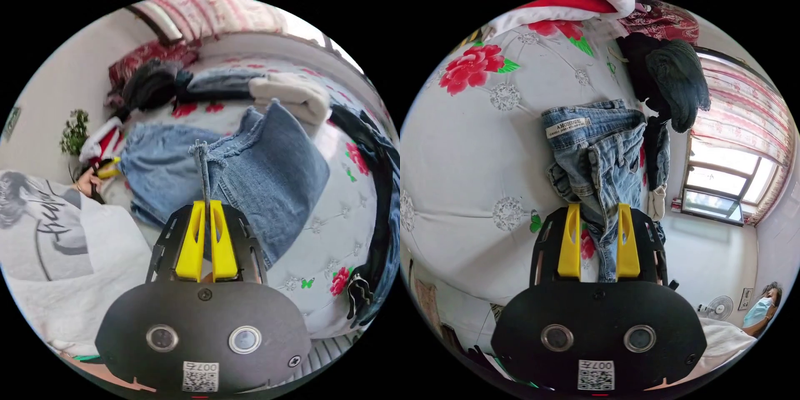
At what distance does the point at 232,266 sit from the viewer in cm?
6.1

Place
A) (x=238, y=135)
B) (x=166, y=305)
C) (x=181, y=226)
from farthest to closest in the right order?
(x=238, y=135), (x=181, y=226), (x=166, y=305)

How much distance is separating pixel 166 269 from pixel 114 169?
62.4 centimetres

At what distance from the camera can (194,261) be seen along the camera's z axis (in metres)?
0.064

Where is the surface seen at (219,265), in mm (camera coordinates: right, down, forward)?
(11, 35, 62)

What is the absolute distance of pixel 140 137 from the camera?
0.444 meters

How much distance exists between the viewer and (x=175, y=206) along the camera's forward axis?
288mm

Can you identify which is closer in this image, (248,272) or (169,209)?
(248,272)

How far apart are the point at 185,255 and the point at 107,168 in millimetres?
743

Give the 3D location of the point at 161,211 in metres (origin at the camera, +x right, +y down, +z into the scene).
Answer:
(-0.104, 0.018, 0.300)

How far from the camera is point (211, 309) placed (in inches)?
1.50

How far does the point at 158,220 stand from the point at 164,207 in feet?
0.143

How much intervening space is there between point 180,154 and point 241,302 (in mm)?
351

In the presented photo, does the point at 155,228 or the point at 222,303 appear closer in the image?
the point at 222,303

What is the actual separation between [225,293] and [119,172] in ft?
1.990

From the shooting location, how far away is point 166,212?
0.293 m

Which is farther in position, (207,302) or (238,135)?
(238,135)

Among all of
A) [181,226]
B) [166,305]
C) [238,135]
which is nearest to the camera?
[166,305]

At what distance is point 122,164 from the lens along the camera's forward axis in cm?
42.4

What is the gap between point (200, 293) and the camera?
0.045 metres

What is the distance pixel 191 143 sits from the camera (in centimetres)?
32.8

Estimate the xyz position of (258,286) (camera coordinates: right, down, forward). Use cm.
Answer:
(2.7, 3.9, 4.5)

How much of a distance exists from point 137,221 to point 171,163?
0.708 feet
